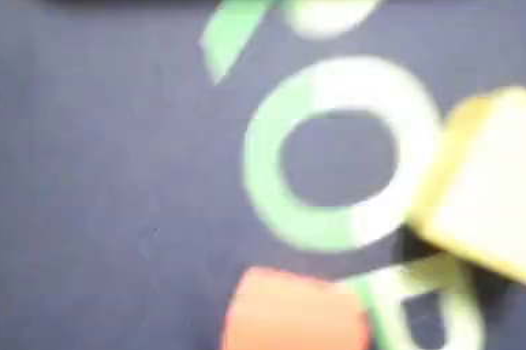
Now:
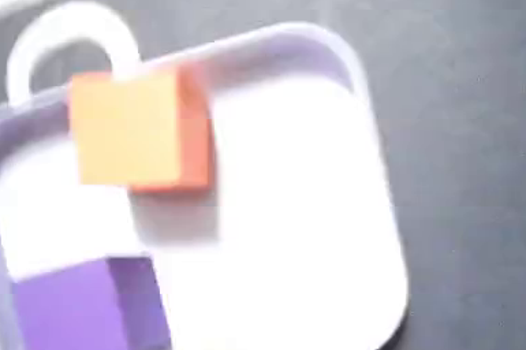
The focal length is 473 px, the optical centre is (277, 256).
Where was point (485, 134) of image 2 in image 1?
out of view
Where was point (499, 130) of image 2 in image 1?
out of view
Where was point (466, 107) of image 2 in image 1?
out of view
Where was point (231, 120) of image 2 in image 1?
out of view
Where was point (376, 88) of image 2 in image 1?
out of view
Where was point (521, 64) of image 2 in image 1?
out of view
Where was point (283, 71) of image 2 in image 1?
out of view
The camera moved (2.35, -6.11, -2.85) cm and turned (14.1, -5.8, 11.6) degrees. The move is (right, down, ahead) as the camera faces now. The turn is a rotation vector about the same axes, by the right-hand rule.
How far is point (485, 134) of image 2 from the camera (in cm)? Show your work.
Same point in image 1: out of view, so can't triangulate
Depth by eye ~ 13.2 cm
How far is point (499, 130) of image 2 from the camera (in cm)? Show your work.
Same point in image 1: out of view, so can't triangulate
Depth by eye ~ 13.2 cm
